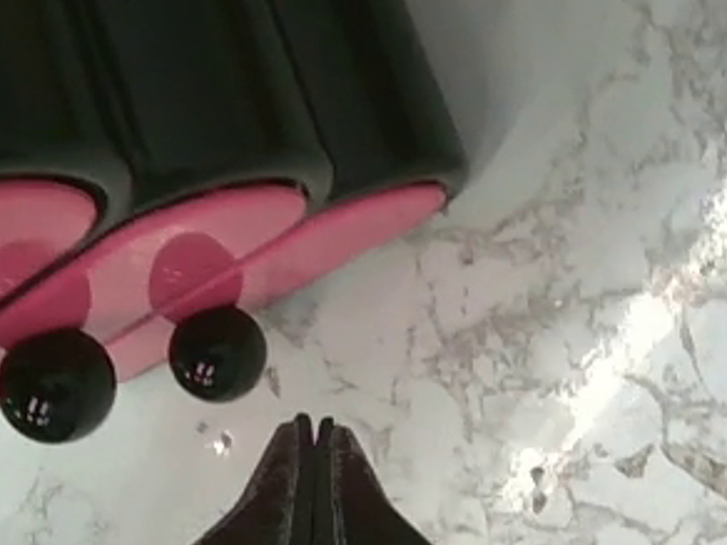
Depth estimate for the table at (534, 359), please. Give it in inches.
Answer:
about 11 in
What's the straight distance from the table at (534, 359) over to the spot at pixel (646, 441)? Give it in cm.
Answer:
about 4 cm
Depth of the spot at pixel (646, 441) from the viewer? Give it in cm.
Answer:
about 26 cm
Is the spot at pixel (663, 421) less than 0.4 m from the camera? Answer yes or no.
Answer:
yes
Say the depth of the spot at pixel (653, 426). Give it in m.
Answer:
about 0.25 m
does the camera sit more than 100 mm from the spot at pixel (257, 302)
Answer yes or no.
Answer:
yes
